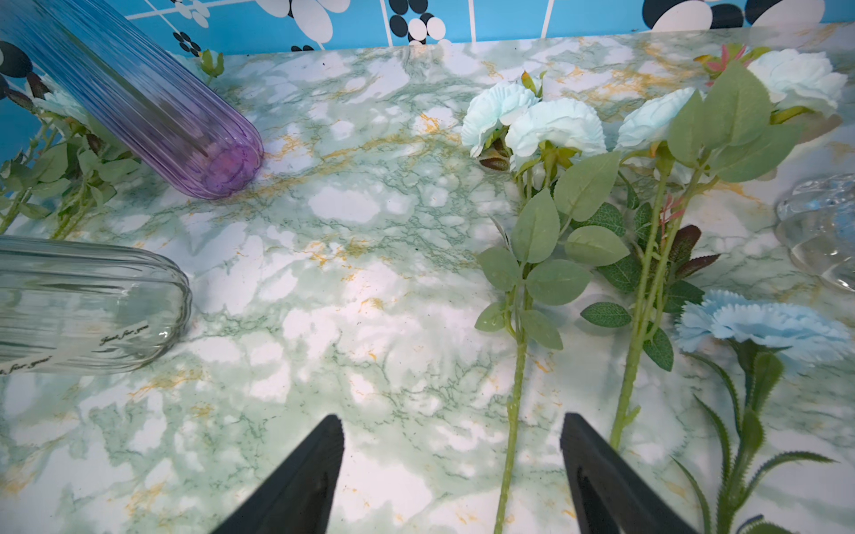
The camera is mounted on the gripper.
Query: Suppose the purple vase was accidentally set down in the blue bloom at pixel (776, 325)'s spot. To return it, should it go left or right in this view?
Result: Left.
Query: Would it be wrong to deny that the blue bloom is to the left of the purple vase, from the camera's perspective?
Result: No.
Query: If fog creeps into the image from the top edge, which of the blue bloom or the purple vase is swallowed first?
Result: The purple vase.
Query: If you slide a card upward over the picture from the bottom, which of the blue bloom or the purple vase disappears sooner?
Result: The blue bloom.
